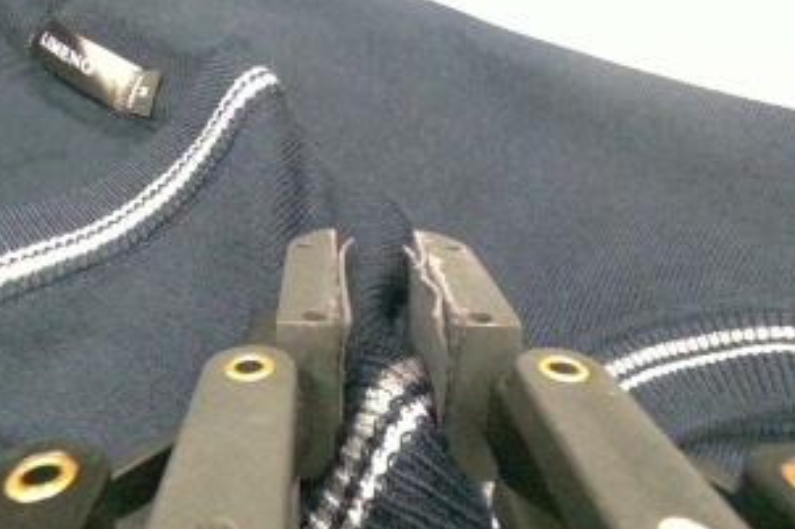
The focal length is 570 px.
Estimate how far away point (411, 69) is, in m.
0.216
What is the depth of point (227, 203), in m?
0.140
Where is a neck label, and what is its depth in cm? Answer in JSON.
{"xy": [98, 69], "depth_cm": 19.1}
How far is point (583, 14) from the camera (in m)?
0.258
